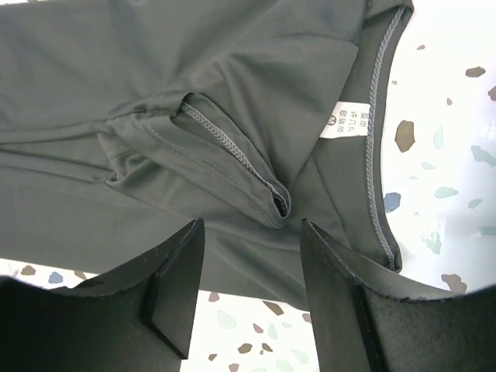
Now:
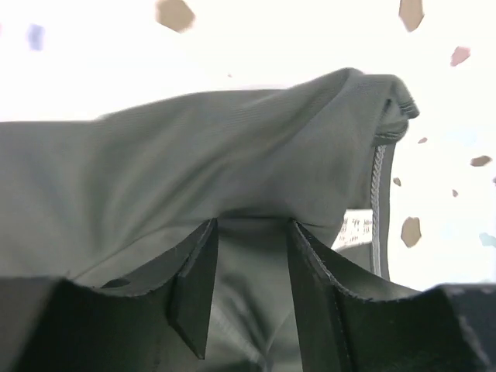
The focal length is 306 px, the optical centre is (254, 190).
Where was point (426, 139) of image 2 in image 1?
[424, 46]
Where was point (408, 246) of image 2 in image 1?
[401, 150]
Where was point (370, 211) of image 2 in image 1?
[368, 106]
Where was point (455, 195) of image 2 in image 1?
[449, 104]
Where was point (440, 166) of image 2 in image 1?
[436, 73]
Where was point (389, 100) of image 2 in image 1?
out of view
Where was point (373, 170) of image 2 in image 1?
[374, 68]
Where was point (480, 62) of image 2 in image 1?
out of view
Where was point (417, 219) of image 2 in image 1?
[411, 124]
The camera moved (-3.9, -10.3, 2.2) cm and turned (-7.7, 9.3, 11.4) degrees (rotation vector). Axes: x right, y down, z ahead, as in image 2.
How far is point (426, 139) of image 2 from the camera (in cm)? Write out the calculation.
In image 1: (424, 46)
Lens distortion: small
Corrected for the turn = (424, 46) rotated by (7.7, -9.3, -11.4) degrees = (340, -23)
Parallax in y = -23 - 139 = -162 px
Pixels from centre = -23 - 190 = -213 px
Depth = (focal length × move down - pixels from centre × move ahead) / parallax = (306 × (-10.3) - (-213) × 2.2) / (-162) = (-3151.8 - (-468.6)) / (-162) = -2683.2 / (-162) = 16.6 cm
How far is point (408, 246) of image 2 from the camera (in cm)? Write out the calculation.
In image 1: (401, 150)
Lens distortion: small
Corrected for the turn = (401, 150) rotated by (7.7, -9.3, -11.4) degrees = (333, 88)
Parallax in y = 88 - 246 = -158 px
Pixels from centre = 88 - 190 = -102 px
Depth = (focal length × move down - pixels from centre × move ahead) / parallax = (306 × (-10.3) - (-102) × 2.2) / (-158) = (-3151.8 - (-224.4)) / (-158) = -2927.4 / (-158) = 18.5 cm
